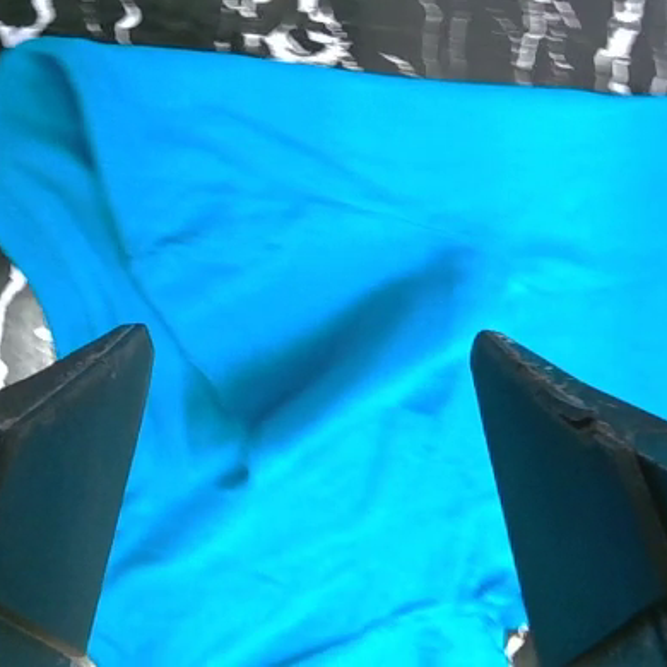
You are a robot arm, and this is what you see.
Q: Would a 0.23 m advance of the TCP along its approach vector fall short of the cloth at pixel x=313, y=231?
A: No.
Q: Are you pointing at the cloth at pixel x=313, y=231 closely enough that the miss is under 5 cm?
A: No.
